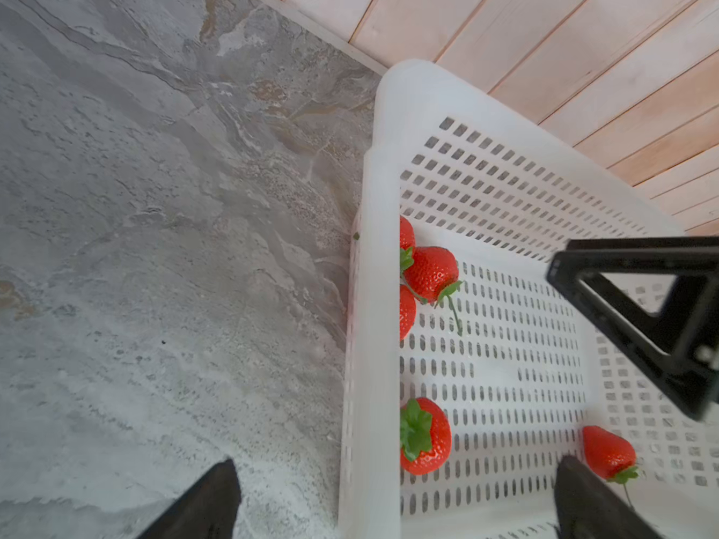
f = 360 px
**Question:** Is the spot at (264, 413) less than 38 cm from the camera?
**Answer:** yes

**Question:** From where the camera stands, is the spot at (504, 468) or the spot at (195, 131) closer?
**Answer:** spot at (195, 131)

**Question:** Which one's nearer, the spot at (45, 293) or the spot at (695, 340)?
**Answer:** spot at (695, 340)

**Question:** How far apart, point to point, are the spot at (195, 131) and the spot at (695, 340)? In centimetres, please. Round it. Digits only.
**Answer:** 27

**Question:** Which sits in front relative to the camera, the spot at (158, 14) or the spot at (522, 10)?
**Answer:** spot at (158, 14)

**Question:** Could you tell me how far apart the spot at (522, 10) and the spot at (264, 413) really are? In centimetres, please. Round it. Digits only.
**Answer:** 34

